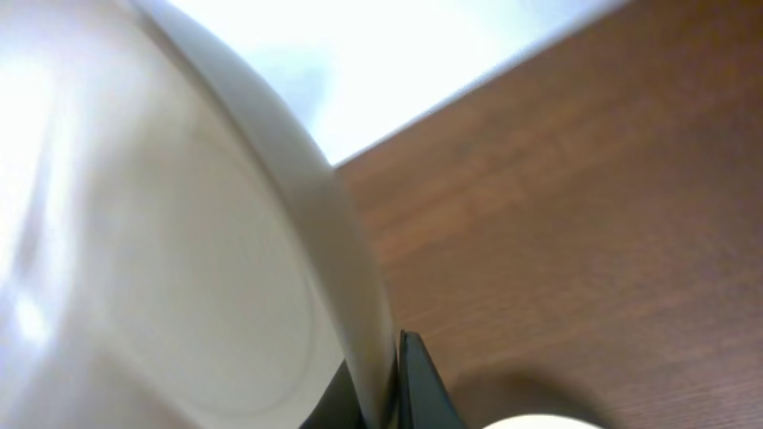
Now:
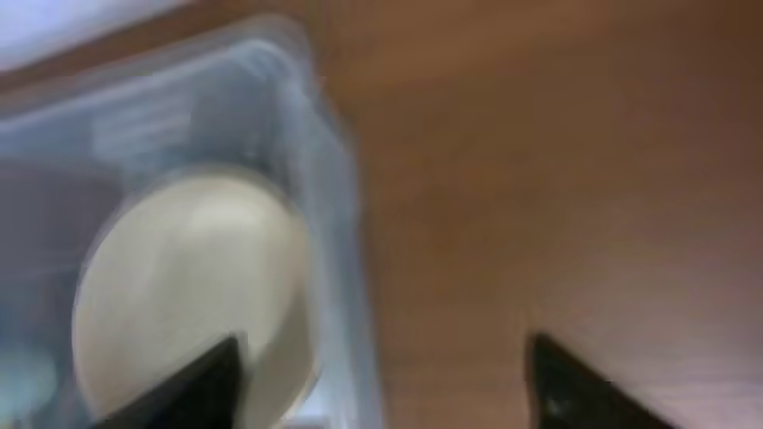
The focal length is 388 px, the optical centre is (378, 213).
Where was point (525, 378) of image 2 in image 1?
on the gripper
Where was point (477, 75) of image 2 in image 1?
[397, 269]
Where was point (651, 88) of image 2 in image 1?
[509, 265]
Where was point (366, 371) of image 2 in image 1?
out of view
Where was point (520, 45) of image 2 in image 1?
[420, 244]
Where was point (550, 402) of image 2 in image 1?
on the gripper
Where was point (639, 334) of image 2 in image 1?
out of view
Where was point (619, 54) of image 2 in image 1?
[484, 242]
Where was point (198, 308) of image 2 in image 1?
out of view
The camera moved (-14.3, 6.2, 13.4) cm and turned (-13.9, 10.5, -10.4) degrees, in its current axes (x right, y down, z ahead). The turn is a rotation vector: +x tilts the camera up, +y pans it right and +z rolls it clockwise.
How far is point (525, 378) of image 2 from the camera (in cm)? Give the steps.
In image 1: it moves with the camera, so can't triangulate
Depth by eye ≈ 8.7 cm
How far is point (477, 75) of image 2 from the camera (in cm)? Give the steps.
In image 1: (397, 269)
Lens distortion: small
With the camera's turn undone = (397, 269) rotated by (13.9, -10.5, 10.4) degrees = (324, 171)
Parallax in x = 324 - 477 = -153 px
Pixels from centre = 324 - 378 = -54 px
Depth = (focal length * move right - pixels from centre * move ahead) / parallax = (388 * (-14.3) - (-54) * 13.4) / (-153) = (-5548.4 - (-723.6)) / (-153) = -4824.8 / (-153) = 31.5 cm
